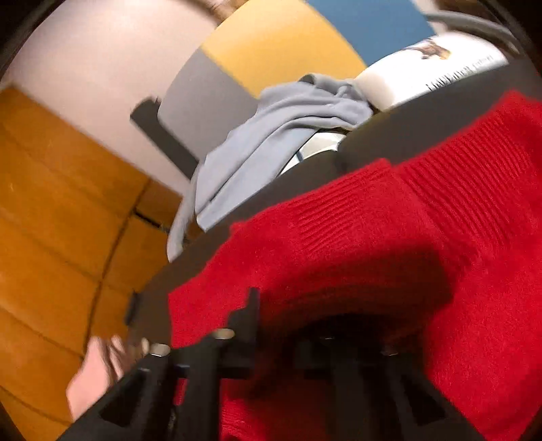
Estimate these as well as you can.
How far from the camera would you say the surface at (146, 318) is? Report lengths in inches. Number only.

18.2

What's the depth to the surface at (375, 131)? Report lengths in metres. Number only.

0.193

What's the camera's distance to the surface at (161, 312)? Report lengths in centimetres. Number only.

39.3

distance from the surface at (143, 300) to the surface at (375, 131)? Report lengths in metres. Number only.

0.710

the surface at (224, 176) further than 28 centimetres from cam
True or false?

True.

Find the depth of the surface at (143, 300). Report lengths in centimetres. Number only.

55.4

